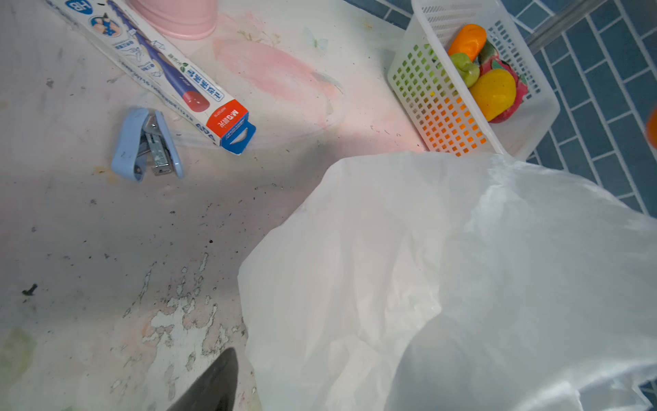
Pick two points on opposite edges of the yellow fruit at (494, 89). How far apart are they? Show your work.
True span ≈ 6.6 cm
Edges: (485, 74), (506, 109)
Span in the image = sqrt((506 - 485)^2 + (109 - 74)^2) = 41 px
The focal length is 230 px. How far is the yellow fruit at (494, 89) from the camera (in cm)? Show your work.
Distance from the camera = focal length * true span / span in the image = 230 * 6.6 / 41 = 37.0 cm
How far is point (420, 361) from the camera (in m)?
0.111
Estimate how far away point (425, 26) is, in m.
0.303
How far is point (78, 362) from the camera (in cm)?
16.6
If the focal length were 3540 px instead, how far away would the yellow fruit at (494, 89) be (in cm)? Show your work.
Distance from the camera = focal length * true span / span in the image = 3540 * 6.6 / 41 = 569.9 cm
